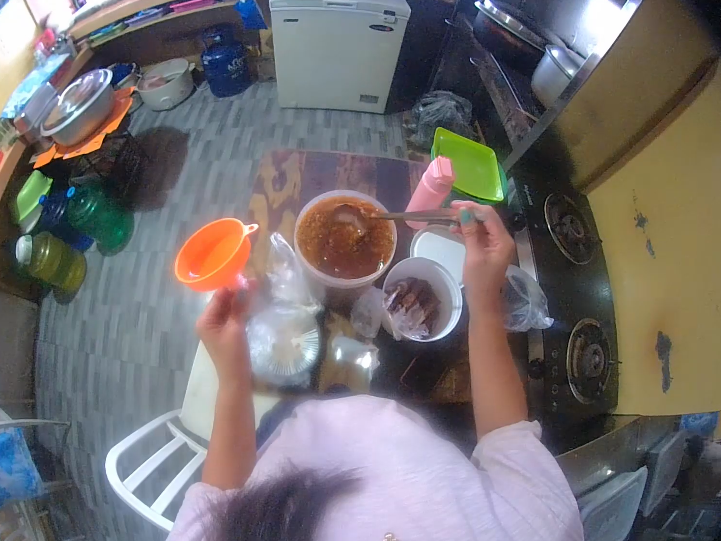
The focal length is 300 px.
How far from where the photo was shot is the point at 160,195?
1.369 m

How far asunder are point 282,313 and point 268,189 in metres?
0.352

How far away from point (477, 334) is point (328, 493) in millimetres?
244

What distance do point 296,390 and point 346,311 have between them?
20.0 cm

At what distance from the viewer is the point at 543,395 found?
1.876 feet

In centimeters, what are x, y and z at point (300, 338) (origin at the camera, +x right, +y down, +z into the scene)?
(-12.4, 14.3, 60.3)

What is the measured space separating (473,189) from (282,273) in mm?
490

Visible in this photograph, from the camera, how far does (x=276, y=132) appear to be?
1.660 m

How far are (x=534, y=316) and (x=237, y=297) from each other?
592mm

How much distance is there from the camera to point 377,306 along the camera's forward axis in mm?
570

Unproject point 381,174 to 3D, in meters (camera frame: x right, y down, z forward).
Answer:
(0.061, -0.266, 0.796)

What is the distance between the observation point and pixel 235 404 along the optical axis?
0.296m

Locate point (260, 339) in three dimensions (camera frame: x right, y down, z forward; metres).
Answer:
(-0.189, 0.130, 0.531)

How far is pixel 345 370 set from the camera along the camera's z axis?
1.952 ft

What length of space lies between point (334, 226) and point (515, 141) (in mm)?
750

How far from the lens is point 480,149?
719 mm

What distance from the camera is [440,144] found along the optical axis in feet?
2.315

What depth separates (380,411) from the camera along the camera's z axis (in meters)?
0.373
